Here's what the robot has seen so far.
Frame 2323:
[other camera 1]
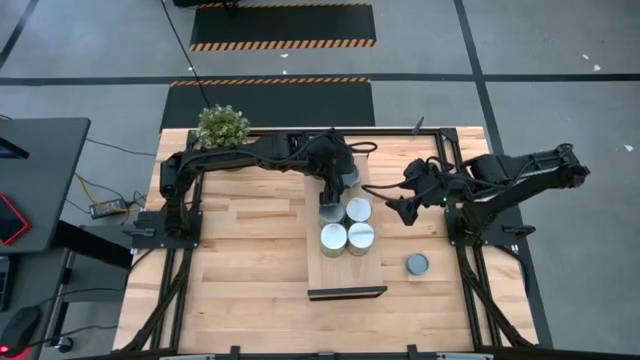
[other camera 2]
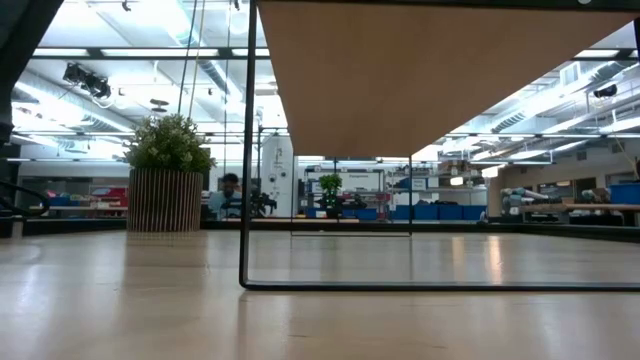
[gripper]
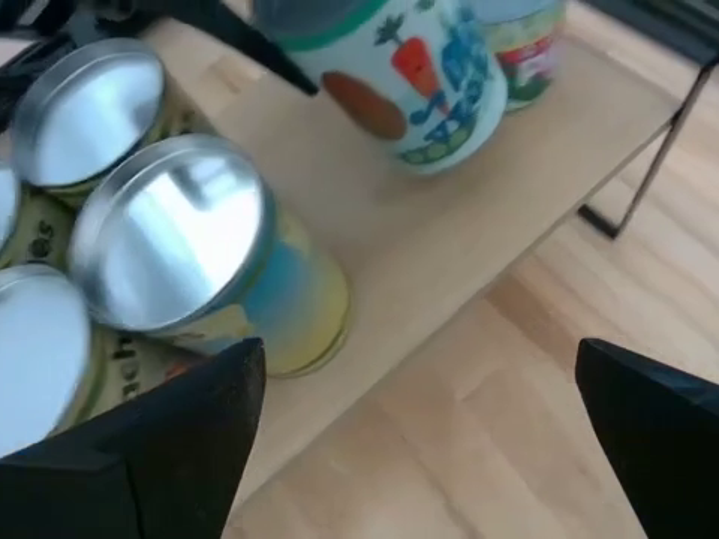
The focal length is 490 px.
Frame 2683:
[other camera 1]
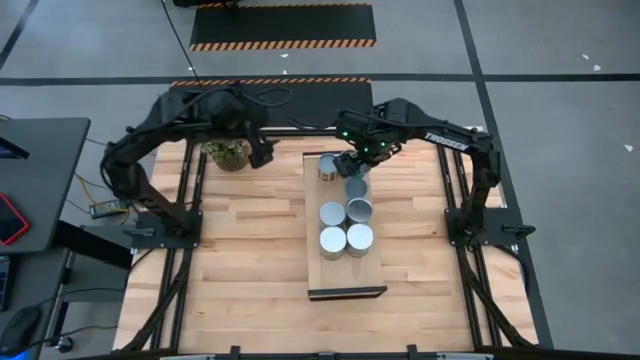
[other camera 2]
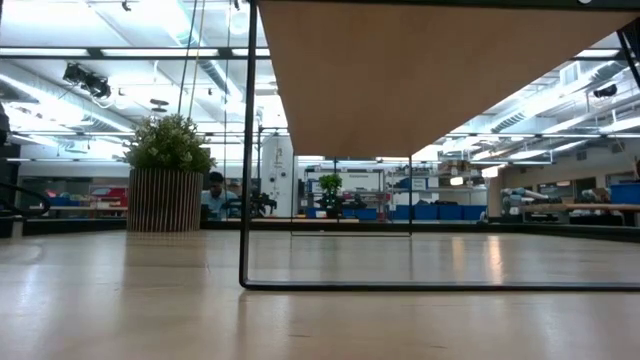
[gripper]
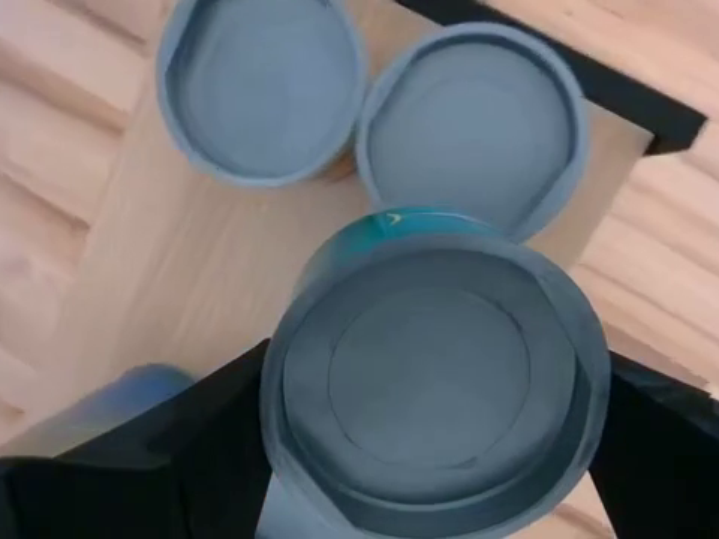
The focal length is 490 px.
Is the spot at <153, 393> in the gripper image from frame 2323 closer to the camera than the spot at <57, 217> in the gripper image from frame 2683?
yes
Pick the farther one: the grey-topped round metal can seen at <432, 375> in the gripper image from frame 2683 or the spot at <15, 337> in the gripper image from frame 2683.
spot at <15, 337> in the gripper image from frame 2683
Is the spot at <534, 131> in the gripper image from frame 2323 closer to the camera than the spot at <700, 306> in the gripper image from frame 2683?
yes
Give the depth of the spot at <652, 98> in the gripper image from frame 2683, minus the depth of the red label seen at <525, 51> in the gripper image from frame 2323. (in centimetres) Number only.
-6.6
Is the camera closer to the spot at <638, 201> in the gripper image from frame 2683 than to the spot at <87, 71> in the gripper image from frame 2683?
yes
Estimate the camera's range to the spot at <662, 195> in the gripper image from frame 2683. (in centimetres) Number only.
31.4
